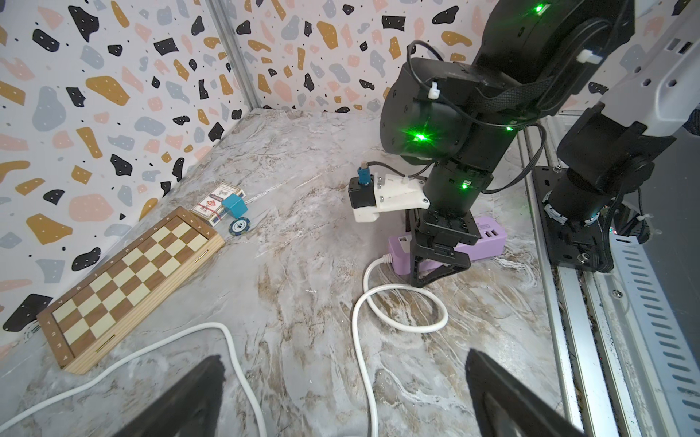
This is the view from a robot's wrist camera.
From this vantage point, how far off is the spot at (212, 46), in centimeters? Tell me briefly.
Roughly 62.1 cm from the viewpoint.
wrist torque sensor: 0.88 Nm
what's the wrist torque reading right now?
0.88 Nm
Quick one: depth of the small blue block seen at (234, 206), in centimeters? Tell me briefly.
It's roughly 45.6 cm from the lens.
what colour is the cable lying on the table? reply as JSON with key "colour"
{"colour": "white"}
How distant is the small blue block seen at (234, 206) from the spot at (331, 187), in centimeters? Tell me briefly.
Around 18.7 cm.
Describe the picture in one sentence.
A black robot arm with green lights reaches down to a purple power strip on a marble-look table, with a checkered board and a few small items off to the left and a terrazzo-patterned wall behind.
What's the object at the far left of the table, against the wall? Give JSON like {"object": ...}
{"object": "checkered game board"}
